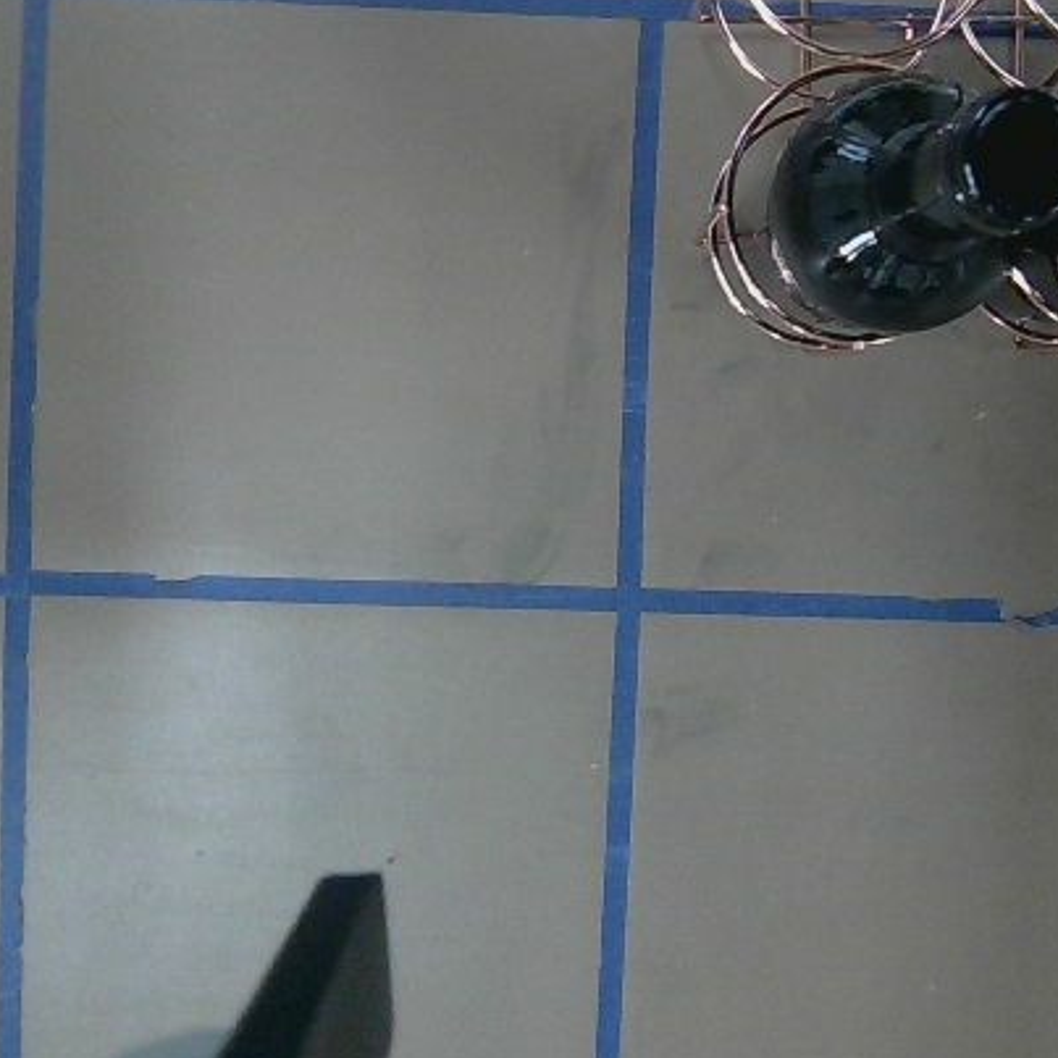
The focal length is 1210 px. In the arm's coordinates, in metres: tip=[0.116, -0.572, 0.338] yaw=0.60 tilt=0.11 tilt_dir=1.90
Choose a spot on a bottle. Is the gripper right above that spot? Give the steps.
Bottle: pixel (907, 187)
Spot straight below the gripper: (669, 601)
Gap right in the picture ≈ 0.056 m
Gap up in the picture ≈ 0.124 m
Picture right, in the arm's axes = (cos(yaw), sin(yaw)) = (cos(0.60), sin(0.60)) = (0.825, 0.565)
Picture up, in the arm's axes = (-sin(yaw), cos(yaw)) = (-0.565, 0.825)
Move = gap right × picture right + gap up × picture up = 0.056 × (0.825, 0.565) + 0.124 × (-0.565, 0.825) = (-0.024, 0.134) m
Target = tip + move = (0.116, -0.572) + (-0.024, 0.134) = (0.092, -0.438) m
Length of the move = √((-0.024)² + 0.134²) = 0.136 m
Lined up (within 0.02 m)? 0.136 ≥ 0.02, so no
